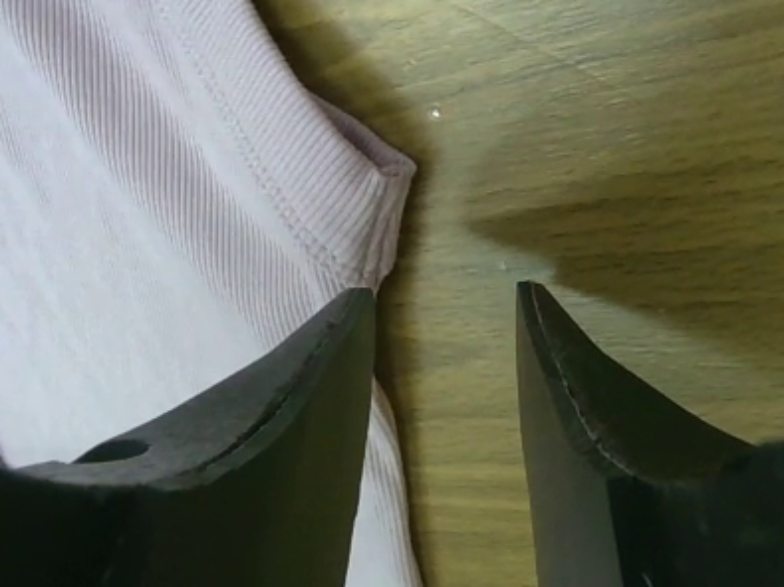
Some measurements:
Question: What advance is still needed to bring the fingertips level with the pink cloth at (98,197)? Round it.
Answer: 6 cm

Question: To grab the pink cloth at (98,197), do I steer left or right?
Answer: left

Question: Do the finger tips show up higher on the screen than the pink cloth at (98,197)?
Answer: no

